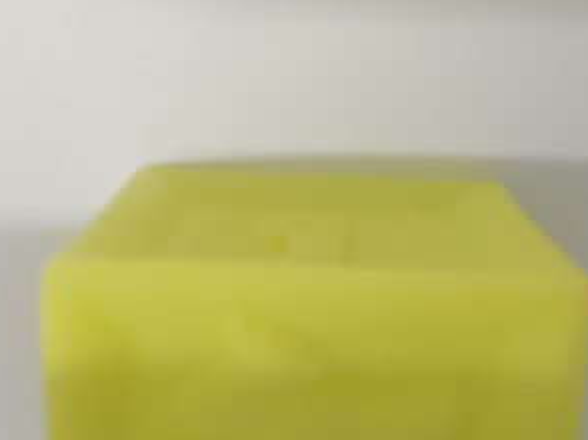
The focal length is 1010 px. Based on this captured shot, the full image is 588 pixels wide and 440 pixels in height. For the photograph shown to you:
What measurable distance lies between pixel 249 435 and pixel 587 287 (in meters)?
0.04

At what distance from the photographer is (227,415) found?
102 mm

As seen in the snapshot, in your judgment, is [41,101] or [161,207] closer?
[161,207]

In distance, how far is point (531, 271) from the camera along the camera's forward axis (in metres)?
0.10

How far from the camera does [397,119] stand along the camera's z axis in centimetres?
15.0

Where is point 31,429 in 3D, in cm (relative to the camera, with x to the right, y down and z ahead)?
(-4.2, 3.3, 16.1)

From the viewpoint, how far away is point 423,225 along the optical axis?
0.402 ft

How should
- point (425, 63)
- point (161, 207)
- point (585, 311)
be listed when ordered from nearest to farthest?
point (585, 311)
point (161, 207)
point (425, 63)

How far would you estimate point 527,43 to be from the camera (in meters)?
0.15

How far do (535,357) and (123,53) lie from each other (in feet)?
0.26

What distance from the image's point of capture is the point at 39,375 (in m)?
0.16

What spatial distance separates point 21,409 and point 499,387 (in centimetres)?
8.9

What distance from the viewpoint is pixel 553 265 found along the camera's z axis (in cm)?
10.3

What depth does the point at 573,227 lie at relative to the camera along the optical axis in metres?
0.15

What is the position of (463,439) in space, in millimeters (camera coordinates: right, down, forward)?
(17, 22, 101)

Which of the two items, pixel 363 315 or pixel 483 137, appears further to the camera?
pixel 483 137

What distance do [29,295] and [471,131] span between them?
0.07 meters

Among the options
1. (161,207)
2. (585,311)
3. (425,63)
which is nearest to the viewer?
(585,311)

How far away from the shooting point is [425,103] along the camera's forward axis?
0.489ft

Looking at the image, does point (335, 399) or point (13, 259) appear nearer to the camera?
point (335, 399)

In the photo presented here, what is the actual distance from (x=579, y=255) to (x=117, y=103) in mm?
73

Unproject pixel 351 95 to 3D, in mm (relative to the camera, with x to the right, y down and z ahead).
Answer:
(8, -18, 149)

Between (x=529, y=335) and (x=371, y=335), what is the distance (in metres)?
0.01
